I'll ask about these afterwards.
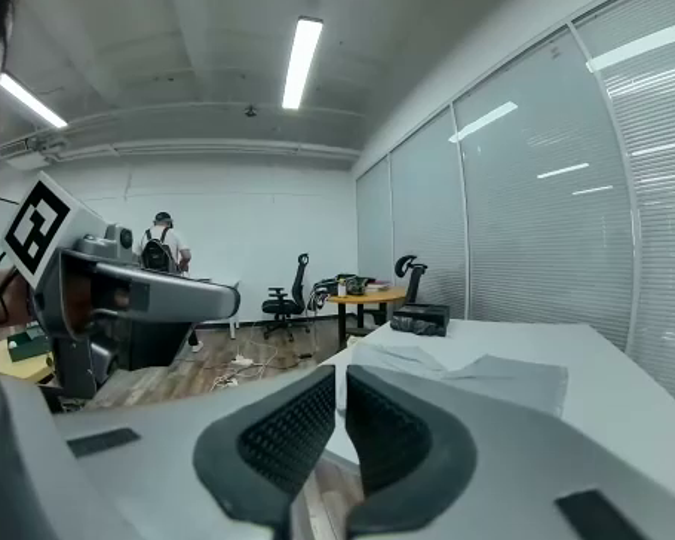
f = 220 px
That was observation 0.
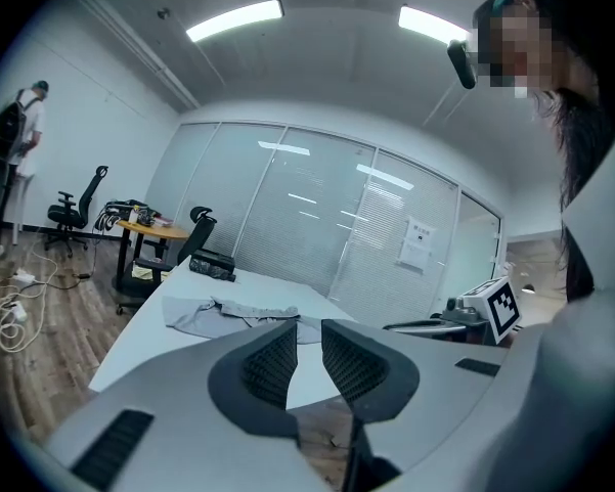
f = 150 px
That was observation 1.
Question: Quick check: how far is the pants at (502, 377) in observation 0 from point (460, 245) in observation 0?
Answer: 1.31m

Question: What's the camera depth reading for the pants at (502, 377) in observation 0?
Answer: 0.50m

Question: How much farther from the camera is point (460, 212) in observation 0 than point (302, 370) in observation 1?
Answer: 1.22m

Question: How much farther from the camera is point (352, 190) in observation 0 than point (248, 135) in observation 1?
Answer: 1.92m

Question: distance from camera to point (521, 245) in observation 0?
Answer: 1.12m

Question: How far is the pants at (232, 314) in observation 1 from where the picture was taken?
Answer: 0.48m

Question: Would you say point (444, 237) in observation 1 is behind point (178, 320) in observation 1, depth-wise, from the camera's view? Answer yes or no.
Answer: yes

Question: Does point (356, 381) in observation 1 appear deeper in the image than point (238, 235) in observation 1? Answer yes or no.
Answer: no

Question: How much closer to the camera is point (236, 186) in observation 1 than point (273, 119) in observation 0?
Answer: 1.37m

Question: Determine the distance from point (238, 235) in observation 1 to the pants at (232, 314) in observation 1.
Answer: 1.24m

